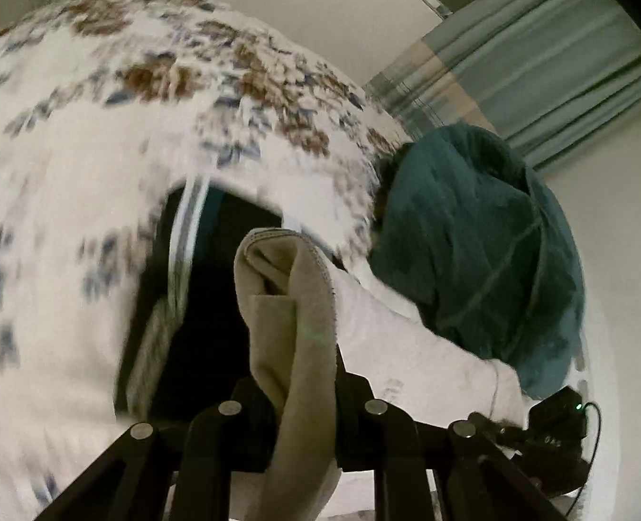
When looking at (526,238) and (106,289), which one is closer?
(106,289)

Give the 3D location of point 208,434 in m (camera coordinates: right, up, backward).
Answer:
(-0.030, -0.048, -0.065)

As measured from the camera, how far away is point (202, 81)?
47.8cm

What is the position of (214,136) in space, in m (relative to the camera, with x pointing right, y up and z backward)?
(-0.176, 0.212, -0.441)

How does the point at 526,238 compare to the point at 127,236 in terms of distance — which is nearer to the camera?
the point at 127,236

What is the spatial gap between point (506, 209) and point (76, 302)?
0.846 meters

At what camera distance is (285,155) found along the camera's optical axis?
0.534 metres

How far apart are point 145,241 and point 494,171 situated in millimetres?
883

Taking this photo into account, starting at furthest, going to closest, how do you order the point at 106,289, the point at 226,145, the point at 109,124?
1. the point at 226,145
2. the point at 109,124
3. the point at 106,289

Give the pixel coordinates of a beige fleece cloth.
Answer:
(293,331)

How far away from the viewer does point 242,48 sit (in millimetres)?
621

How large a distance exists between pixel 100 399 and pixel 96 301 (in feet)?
0.341

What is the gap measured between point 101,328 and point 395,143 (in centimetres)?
97.0

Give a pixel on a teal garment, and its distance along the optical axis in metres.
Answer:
(477, 246), 0.567 metres

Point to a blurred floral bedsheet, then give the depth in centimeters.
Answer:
(60, 166), 24.9 centimeters

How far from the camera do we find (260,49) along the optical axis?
2.207 ft

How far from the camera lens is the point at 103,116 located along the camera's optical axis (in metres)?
0.313

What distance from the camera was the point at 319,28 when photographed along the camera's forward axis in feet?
3.132

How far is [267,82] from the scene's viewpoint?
61.1 cm

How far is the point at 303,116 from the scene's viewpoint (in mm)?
635
